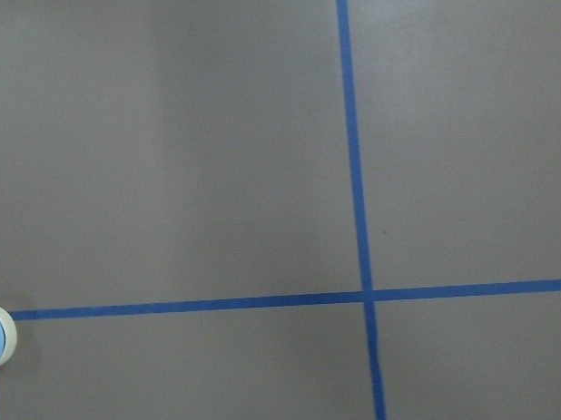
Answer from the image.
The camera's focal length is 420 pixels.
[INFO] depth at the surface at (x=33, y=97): 437 mm
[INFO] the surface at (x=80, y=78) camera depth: 430 mm
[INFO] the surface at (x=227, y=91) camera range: 409 mm
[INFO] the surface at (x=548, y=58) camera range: 370 mm
